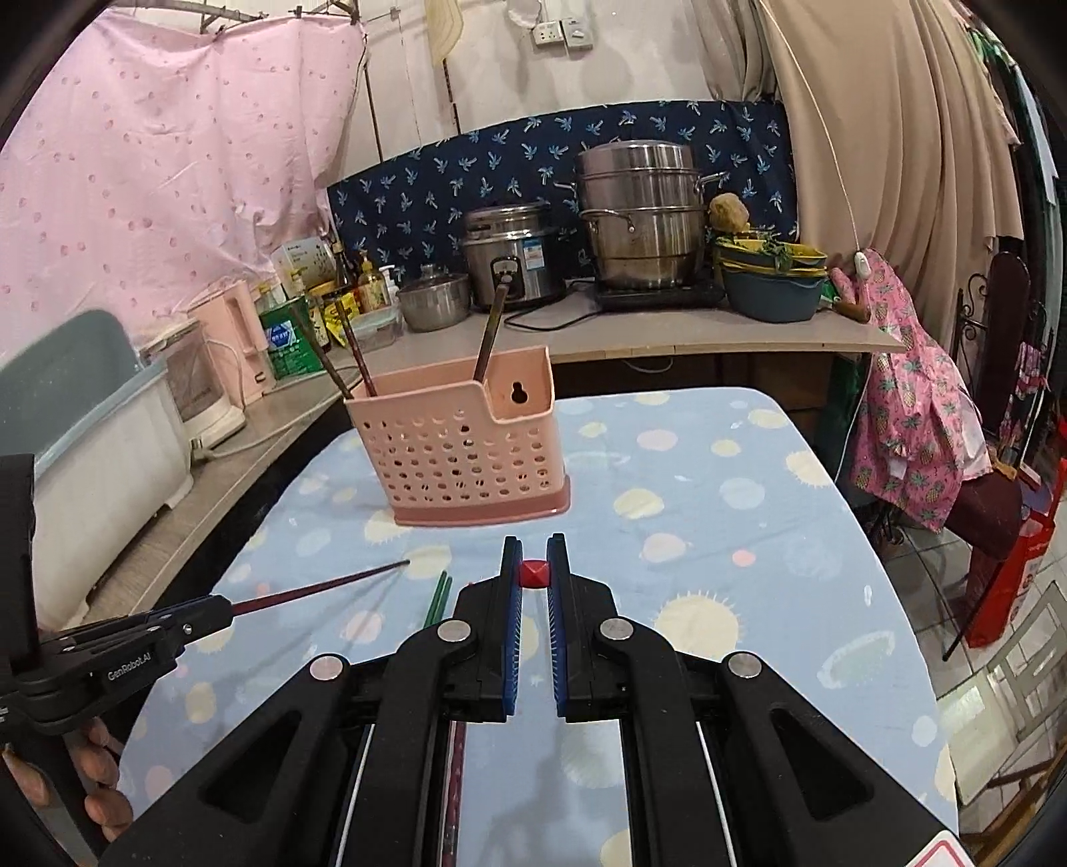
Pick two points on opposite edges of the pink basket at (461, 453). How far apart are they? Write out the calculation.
True span ≈ 16.0 cm
Opposite edges: (444, 362), (471, 525)
Span in pixels = √((471 - 444)² + (525 - 362)²) = 165 px
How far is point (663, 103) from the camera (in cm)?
81.2
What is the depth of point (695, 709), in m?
0.06
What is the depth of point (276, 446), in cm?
51.2
